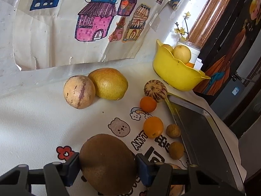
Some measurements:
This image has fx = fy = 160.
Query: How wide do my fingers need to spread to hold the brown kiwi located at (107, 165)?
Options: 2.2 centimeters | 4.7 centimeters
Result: 4.7 centimeters
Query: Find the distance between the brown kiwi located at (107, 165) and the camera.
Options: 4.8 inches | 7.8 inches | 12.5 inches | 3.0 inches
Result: 4.8 inches
